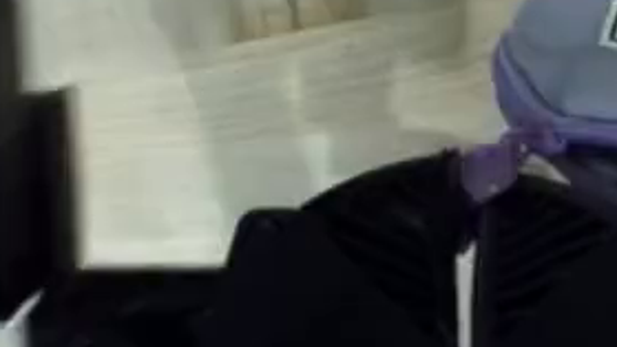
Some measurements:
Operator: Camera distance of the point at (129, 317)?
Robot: About 216 millimeters.
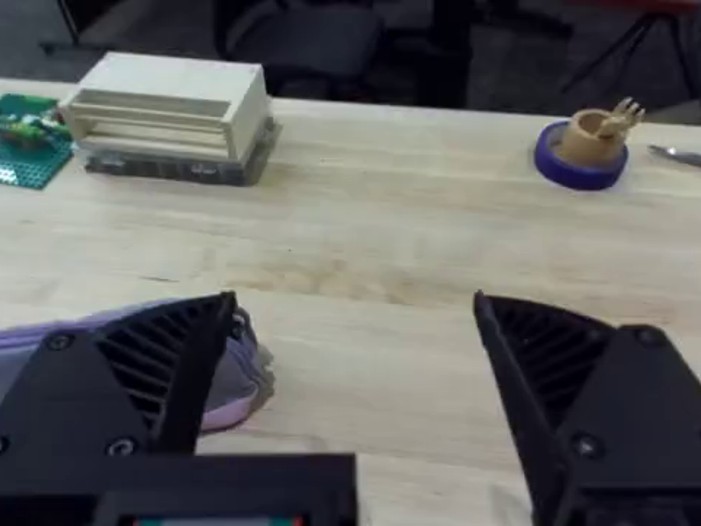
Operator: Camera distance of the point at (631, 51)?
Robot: About 2365 millimeters.
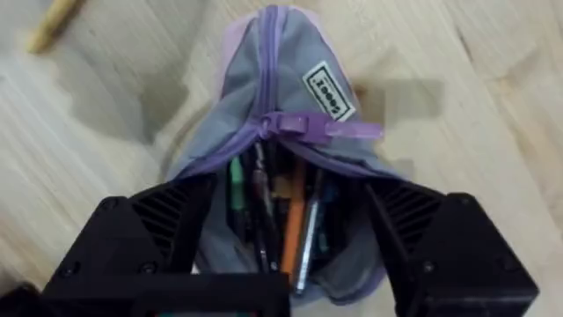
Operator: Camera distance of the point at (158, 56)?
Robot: About 243 millimeters.
